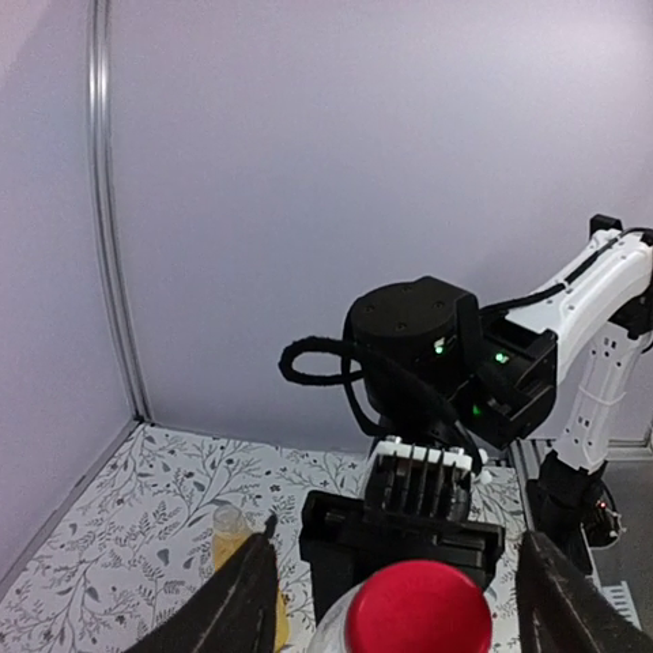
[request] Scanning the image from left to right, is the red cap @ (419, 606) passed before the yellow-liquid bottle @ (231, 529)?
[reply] No.
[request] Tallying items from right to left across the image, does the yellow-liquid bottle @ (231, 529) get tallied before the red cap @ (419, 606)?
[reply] No.
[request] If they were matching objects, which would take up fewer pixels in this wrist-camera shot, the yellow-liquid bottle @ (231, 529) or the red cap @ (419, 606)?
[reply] The yellow-liquid bottle.
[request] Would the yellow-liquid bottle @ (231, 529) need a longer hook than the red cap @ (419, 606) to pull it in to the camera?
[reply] Yes.
